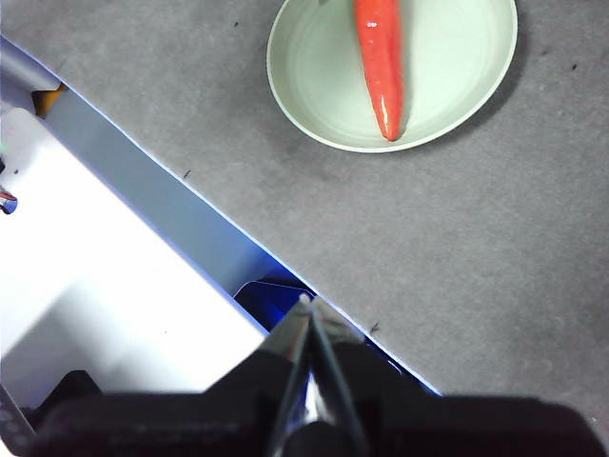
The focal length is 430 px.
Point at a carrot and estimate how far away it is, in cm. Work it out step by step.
Location: (377, 16)
Edges: (365, 71), (401, 68)
Apparent size = √((401 - 365)² + (71 - 68)²) = 36 px
Real size ≈ 2.8 cm
Depth = focal length × real size / apparent size = 430 × 2.8 / 36 = 33.4 cm
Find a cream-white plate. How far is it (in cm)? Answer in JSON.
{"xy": [460, 42], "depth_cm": 34.7}
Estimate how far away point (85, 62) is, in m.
0.46
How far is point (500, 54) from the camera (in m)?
0.32
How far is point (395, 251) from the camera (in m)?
0.33
